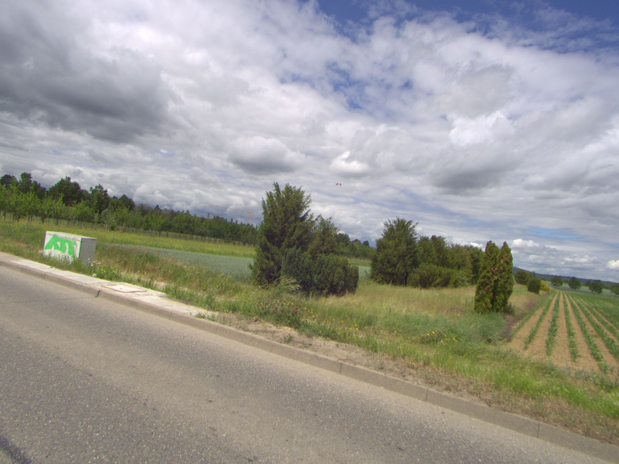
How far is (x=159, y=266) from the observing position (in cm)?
1807

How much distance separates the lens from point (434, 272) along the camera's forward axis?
3380 cm

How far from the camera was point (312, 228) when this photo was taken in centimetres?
1966

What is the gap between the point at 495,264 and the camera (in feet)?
66.6

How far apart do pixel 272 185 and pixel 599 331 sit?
21.1 metres

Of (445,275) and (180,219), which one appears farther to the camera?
(180,219)

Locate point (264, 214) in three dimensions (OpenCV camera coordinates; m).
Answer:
(-2.27, -0.86, 19.10)

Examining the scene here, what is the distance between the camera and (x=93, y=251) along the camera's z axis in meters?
11.5

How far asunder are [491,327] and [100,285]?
1369 cm

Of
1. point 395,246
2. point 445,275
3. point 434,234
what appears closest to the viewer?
point 395,246

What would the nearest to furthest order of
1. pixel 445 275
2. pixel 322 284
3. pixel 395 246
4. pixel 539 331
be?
1. pixel 322 284
2. pixel 539 331
3. pixel 395 246
4. pixel 445 275

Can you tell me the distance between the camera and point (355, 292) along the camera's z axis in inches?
842

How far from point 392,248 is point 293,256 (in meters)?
15.2

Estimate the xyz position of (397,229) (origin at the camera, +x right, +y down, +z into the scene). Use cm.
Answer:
(753, -17, 3292)

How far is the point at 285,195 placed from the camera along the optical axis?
19391 millimetres

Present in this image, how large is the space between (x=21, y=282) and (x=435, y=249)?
39.0 meters

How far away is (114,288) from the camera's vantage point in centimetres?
749

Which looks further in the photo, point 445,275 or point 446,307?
point 445,275

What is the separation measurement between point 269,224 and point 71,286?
1145cm

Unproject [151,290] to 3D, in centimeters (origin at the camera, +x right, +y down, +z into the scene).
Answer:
(-334, 119, 795)

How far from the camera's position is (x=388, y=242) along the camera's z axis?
30.4 m

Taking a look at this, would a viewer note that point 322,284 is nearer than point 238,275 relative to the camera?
Yes

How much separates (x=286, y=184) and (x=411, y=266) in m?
18.6
